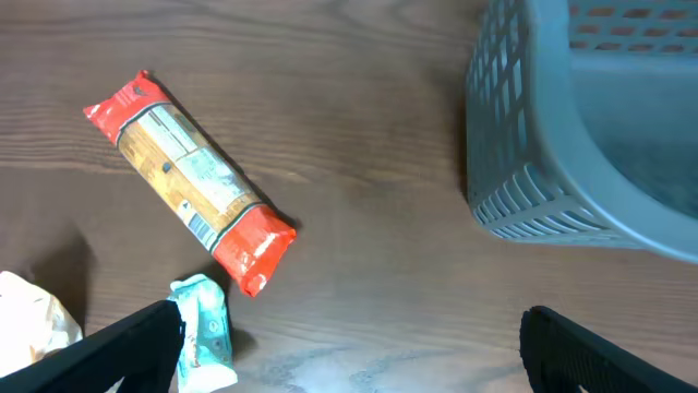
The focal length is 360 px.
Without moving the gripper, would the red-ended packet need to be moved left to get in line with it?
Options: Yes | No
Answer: No
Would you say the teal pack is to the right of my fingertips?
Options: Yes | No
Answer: No
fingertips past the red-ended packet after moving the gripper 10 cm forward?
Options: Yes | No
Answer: No
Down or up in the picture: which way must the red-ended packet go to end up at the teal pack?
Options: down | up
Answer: down
